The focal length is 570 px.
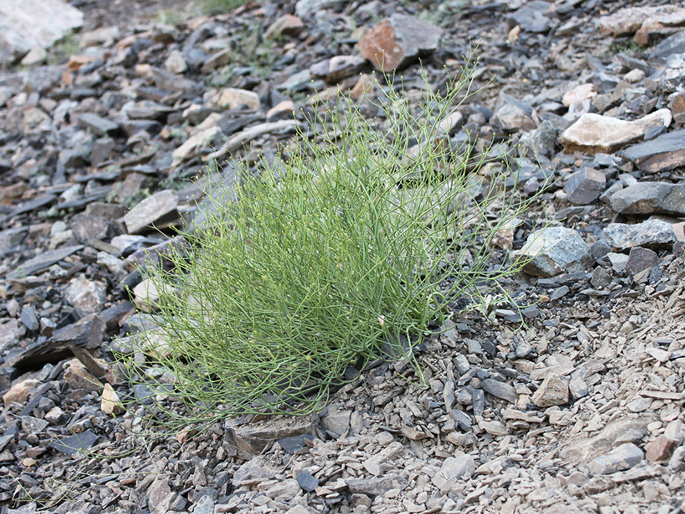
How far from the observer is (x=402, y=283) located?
2746mm

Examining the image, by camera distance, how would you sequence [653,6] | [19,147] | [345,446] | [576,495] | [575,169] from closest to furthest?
1. [576,495]
2. [345,446]
3. [575,169]
4. [653,6]
5. [19,147]

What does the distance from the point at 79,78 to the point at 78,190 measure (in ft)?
8.70

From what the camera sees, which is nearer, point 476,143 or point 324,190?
point 324,190

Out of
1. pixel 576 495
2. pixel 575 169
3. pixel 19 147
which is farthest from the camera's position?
pixel 19 147

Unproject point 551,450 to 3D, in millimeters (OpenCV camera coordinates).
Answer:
(750, 694, 2052)

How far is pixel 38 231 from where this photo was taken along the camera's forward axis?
5035mm

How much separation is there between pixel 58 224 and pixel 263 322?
10.7ft

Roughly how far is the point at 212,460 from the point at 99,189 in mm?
3459

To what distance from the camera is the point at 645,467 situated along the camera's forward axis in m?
1.77

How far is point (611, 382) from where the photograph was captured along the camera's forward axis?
7.25 ft

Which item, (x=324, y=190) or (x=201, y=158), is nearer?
(x=324, y=190)

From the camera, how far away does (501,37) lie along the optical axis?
549 cm

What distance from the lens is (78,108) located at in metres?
6.56

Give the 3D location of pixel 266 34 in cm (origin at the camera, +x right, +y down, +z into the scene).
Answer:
(-90, -265, 678)

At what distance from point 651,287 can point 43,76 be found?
7701mm

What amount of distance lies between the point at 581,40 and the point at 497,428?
4.02 metres

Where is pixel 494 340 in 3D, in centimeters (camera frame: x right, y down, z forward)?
(70, 39, 265)

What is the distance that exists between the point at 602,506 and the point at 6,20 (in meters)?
9.70

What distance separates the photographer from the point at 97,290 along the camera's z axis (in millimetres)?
3945

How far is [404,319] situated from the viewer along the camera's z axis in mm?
2588

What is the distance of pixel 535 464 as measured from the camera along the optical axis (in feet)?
6.63

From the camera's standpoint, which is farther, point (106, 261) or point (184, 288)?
point (106, 261)
